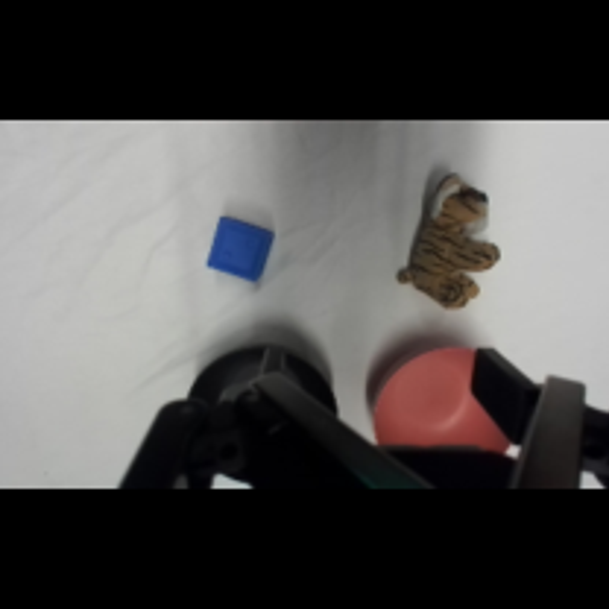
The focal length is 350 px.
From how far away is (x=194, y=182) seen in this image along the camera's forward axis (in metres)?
0.412

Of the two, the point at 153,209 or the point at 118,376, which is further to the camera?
the point at 118,376

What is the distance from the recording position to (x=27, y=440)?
0.470 m

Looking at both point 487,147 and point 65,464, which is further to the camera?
point 65,464

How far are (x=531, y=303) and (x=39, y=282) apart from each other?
0.609 m

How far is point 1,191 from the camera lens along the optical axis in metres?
0.408

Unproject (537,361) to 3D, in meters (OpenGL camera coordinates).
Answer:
(0.309, -0.076, -0.465)

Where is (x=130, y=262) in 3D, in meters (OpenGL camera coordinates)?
(-0.208, 0.051, -0.427)

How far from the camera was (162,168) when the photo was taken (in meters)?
0.408

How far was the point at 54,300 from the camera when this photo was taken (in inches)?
17.08

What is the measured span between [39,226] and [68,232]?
3.3 cm

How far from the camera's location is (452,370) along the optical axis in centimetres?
44.6

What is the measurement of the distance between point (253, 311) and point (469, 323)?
277mm

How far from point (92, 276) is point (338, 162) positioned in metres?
0.323

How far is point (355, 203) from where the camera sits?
0.420m

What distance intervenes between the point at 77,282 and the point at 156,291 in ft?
0.307

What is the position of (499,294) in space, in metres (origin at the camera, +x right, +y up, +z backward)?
(0.247, 0.013, -0.446)

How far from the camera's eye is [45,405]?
46.1 cm

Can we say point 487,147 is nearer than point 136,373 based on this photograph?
Yes

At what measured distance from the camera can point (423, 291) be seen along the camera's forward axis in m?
0.403

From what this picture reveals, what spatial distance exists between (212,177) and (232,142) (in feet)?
0.149
